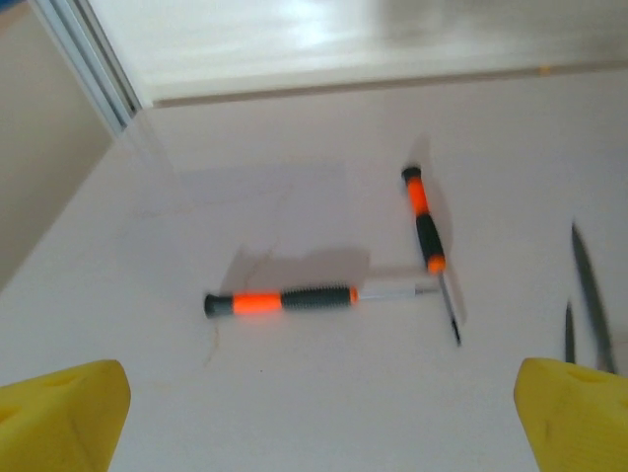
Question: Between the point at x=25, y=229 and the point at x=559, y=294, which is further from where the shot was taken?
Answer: the point at x=25, y=229

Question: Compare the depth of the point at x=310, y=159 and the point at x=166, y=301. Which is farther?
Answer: the point at x=310, y=159

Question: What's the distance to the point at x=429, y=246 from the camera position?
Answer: about 24.8 cm

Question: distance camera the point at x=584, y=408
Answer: about 7.1 cm

